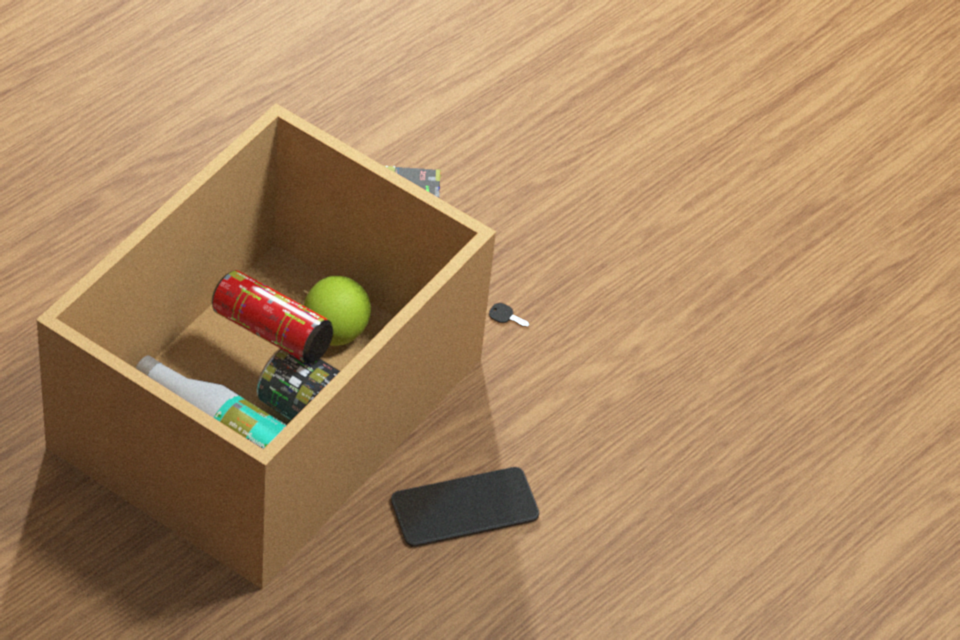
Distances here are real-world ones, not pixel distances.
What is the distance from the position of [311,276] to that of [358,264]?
78 mm

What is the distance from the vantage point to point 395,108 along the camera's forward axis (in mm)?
3483

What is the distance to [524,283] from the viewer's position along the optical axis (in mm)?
3319

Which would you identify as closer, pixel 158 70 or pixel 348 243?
pixel 348 243

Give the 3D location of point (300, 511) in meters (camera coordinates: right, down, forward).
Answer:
(-0.189, 0.201, 2.999)

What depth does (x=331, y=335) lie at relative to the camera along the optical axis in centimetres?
311.3

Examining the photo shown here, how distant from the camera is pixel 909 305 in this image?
131.52 inches

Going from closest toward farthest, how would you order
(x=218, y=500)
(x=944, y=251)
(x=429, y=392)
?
(x=218, y=500) → (x=429, y=392) → (x=944, y=251)

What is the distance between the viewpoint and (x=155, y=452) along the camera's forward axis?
2973 mm

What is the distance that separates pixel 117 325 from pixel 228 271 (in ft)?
0.688

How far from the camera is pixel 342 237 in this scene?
3.230 m

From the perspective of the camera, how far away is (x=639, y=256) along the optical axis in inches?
132.22

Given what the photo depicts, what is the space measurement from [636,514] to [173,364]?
0.546 m

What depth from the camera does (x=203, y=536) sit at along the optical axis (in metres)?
3.025

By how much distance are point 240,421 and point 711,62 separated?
2.799ft

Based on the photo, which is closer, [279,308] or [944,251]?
[279,308]

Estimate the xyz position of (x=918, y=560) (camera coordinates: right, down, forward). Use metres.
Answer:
(0.477, 0.262, 3.107)
